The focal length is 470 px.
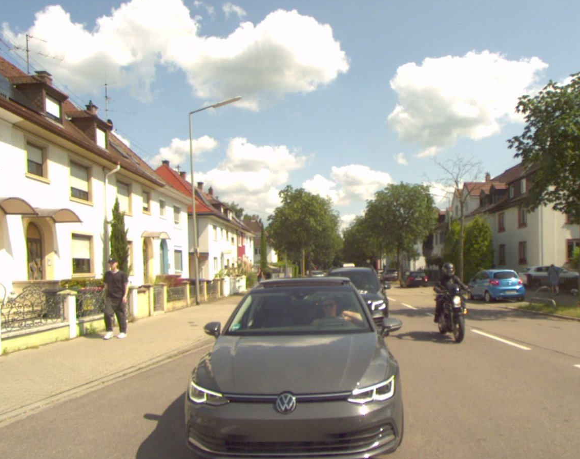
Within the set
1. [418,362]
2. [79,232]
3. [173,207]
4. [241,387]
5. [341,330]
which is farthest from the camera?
[173,207]

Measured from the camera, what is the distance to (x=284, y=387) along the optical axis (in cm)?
343

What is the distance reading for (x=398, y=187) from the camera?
48.0 m

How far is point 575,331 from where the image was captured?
37.7 ft

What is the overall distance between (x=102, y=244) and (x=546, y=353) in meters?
17.8

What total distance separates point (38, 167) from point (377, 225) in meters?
36.9

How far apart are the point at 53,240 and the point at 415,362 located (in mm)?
13937

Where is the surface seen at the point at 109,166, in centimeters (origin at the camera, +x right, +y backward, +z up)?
(-777, -2104, 260)

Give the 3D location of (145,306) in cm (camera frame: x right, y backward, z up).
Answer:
(-446, -1450, -244)

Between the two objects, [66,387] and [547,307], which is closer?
[66,387]

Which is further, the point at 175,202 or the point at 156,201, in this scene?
the point at 175,202

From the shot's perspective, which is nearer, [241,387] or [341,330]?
[241,387]

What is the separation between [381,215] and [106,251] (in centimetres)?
3210

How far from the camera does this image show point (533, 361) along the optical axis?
764cm

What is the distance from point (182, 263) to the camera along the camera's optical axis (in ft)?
105

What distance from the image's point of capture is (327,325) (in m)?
5.24

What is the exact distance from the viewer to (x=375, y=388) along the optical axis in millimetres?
3369

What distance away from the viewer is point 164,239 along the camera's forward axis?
26.8m

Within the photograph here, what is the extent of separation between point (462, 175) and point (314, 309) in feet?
74.9

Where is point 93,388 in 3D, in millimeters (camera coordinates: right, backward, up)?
(-2887, -6813, -2359)

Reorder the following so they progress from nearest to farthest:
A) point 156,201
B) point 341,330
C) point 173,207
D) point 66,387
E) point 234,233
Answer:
point 341,330, point 66,387, point 156,201, point 173,207, point 234,233

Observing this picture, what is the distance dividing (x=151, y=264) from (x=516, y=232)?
99.0ft

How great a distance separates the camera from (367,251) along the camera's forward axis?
2818 inches
